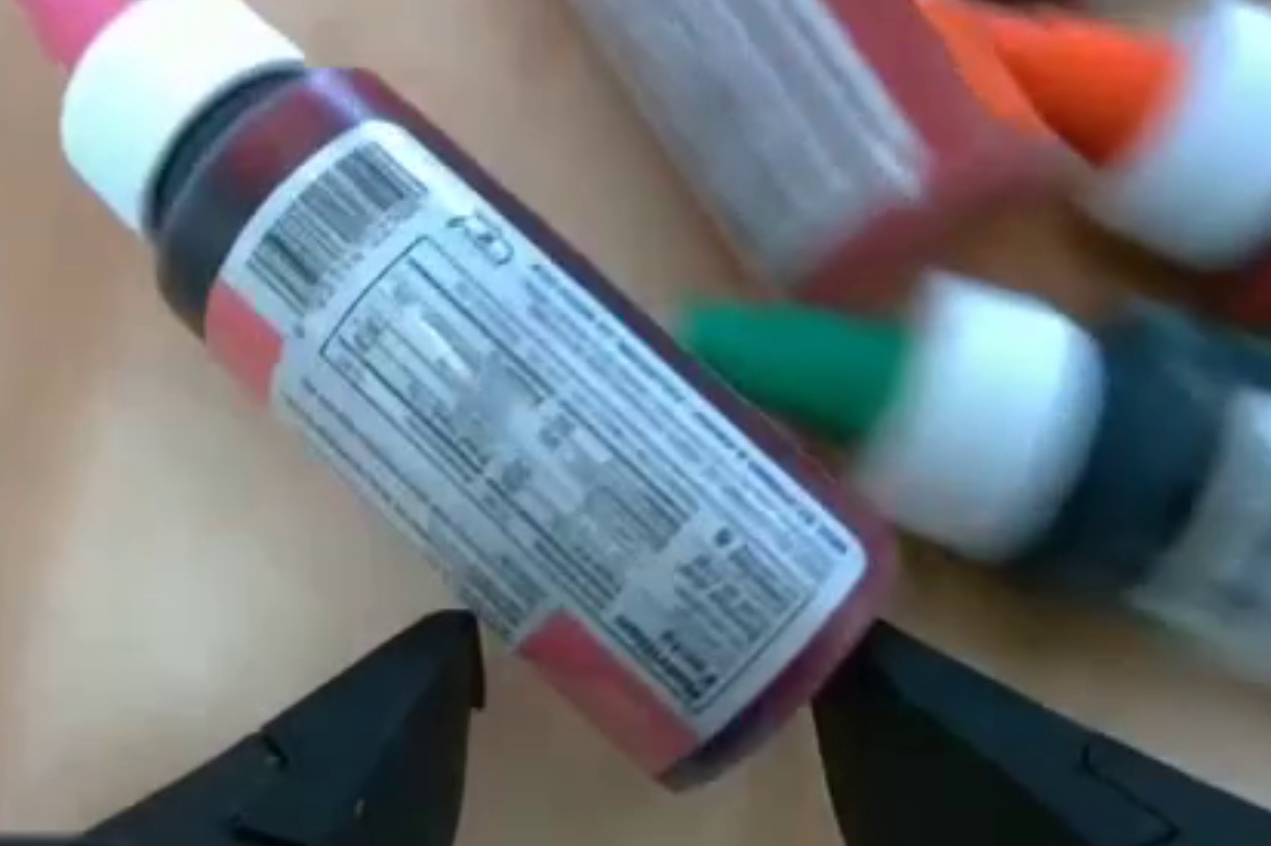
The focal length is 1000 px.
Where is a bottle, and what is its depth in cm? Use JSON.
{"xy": [650, 546], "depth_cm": 8.7}
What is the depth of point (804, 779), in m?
0.119
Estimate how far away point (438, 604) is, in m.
0.121
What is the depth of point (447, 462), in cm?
9.1
